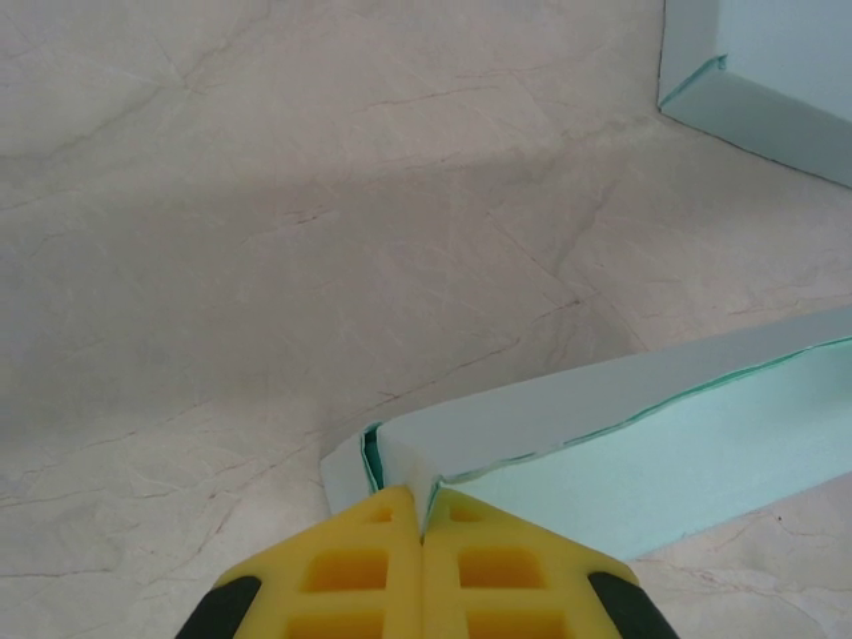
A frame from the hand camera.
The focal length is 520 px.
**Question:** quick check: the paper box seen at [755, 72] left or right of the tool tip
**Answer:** Right

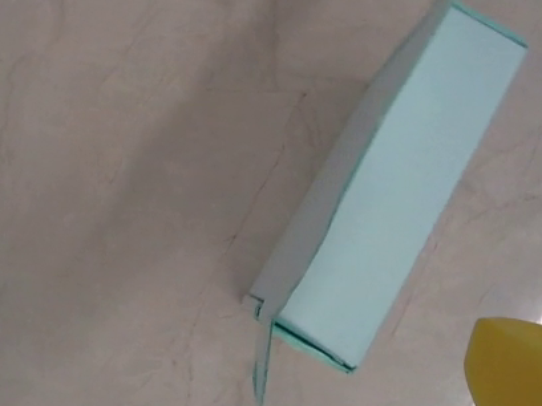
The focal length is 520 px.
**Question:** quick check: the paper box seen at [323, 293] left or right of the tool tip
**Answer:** Right

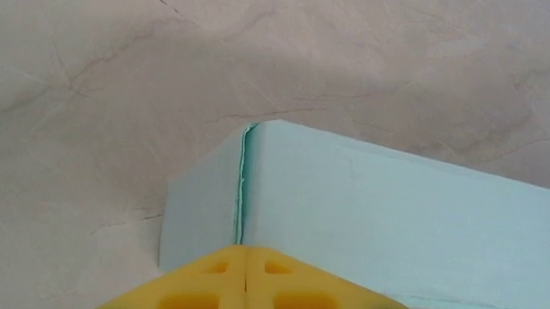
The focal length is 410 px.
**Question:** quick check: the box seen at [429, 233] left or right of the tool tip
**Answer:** Right

